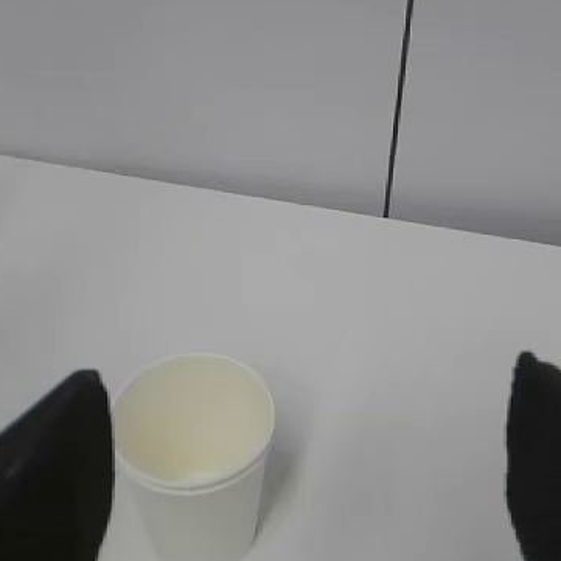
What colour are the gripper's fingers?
Black

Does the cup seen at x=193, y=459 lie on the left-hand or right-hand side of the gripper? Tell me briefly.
Confirmed: left.

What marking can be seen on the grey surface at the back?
A thin dark line

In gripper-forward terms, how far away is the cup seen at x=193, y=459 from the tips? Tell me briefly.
Around 22.8 cm to go.

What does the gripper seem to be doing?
It seems to be moving in to pick up a paper cup.

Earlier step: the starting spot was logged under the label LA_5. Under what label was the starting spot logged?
LA_5

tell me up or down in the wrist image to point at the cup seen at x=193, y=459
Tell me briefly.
Go down.

